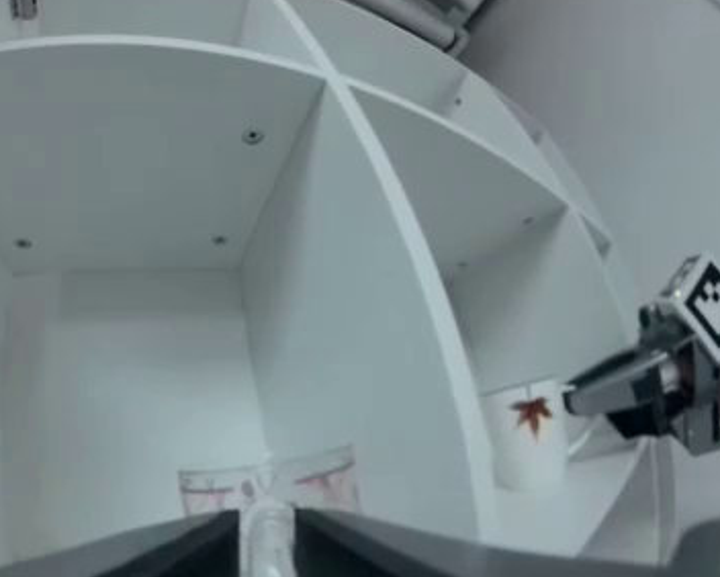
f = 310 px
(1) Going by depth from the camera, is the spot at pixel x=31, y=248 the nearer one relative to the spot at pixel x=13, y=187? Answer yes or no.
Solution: No
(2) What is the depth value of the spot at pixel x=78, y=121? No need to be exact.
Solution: 15 cm
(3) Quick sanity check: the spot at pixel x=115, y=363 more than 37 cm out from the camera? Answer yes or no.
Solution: No
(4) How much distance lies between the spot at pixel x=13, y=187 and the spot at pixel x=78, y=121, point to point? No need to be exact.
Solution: 9 cm
